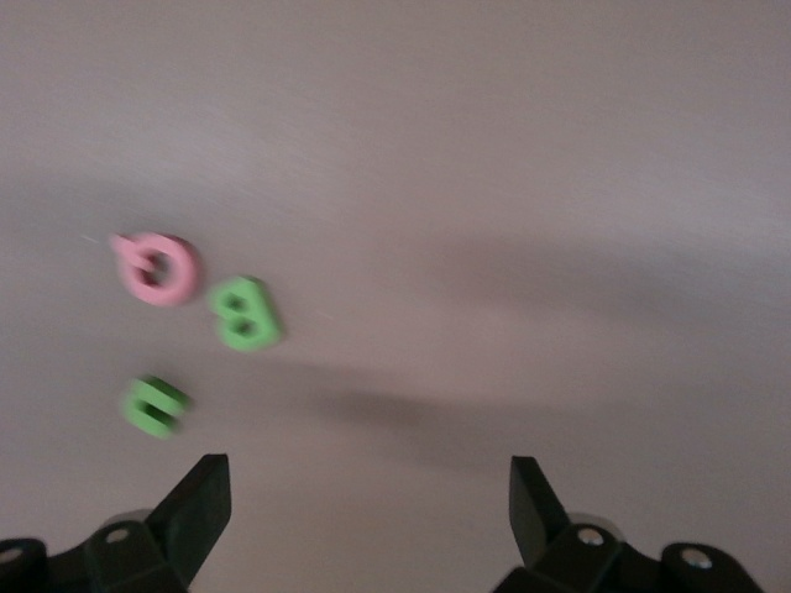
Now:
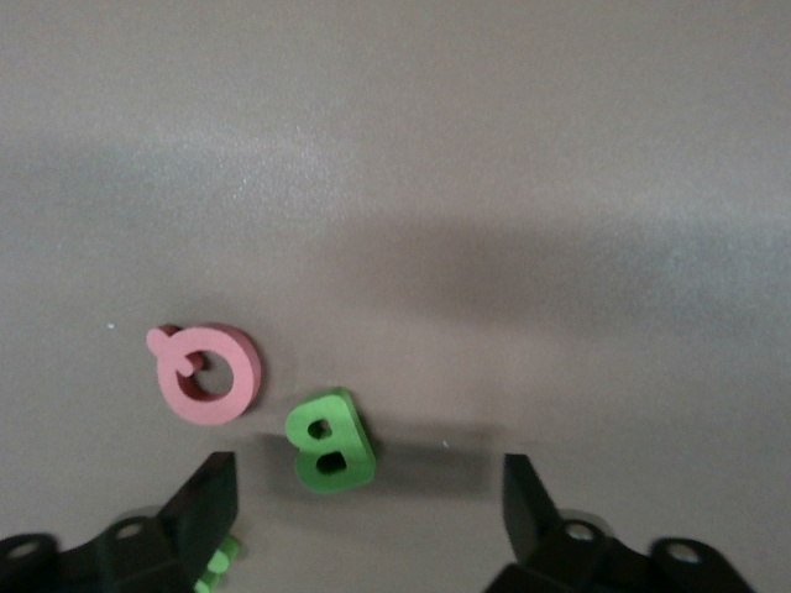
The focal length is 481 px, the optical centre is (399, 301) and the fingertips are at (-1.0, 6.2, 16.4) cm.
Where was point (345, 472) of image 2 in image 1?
[255, 337]
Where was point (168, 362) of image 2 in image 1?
[127, 258]
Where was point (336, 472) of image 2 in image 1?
[248, 336]
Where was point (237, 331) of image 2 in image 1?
[182, 240]
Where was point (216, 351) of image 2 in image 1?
[162, 250]
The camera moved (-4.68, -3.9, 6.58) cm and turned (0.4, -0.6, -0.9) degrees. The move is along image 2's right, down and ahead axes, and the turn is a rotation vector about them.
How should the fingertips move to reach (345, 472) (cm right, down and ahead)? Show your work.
In image 1: (255, 337)
Lens distortion: small
Without the rotation = (255, 337) rotated by (-0.4, 0.6, 0.9) degrees = (260, 338)
Parallax in y = 338 - 472 = -134 px
Pixels from centre = 338 - 301 = 37 px
Depth = (focal length * move down - pixels from centre * move ahead) / parallax = (481 * (-3.9) - 37 * 6.58) / (-134) = (-1875.9 - 243.46) / (-134) = -2119.36 / (-134) = 15.8 cm
Right of the camera = (x - centre x) * depth / focal length = (345 - 399) * 15.8 / 481 = -1.8 cm
Down from the camera = (y - centre y) * depth / focal length = (472 - 301) * 15.8 / 481 = 5.6 cm
Offset = (right, down, depth) - fingertips = (-1.8, 5.6, 15.8) - (-1.0, 6.2, 16.4) = (-0.8, -0.6, -0.6) cm
Would closing now pinch that exact spot? yes
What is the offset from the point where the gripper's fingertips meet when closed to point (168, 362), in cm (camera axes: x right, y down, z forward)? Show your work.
In image 1: (127, 258)
Lens distortion: small
Without the rotation = (127, 258) rotated by (-0.4, 0.6, 0.9) degrees = (134, 257)
Parallax in y = 257 - 362 = -105 px
Pixels from centre = 257 - 301 = -44 px
Depth = (focal length * move down - pixels from centre * move ahead) / parallax = (481 * (-3.9) - (-44) * 6.58) / (-105) = (-1875.9 - (-289.52)) / (-105) = -1586.38 / (-105) = 15.1 cm
Right of the camera = (x - centre x) * depth / focal length = (168 - 399) * 15.1 / 481 = -7.3 cm
Down from the camera = (y - centre y) * depth / focal length = (362 - 301) * 15.1 / 481 = 1.9 cm
Offset = (right, down, depth) - fingertips = (-7.3, 1.9, 15.1) - (-1.0, 6.2, 16.4) = (-6.3, -4.3, -1.3) cm
Would closing now pinch that exact spot? no
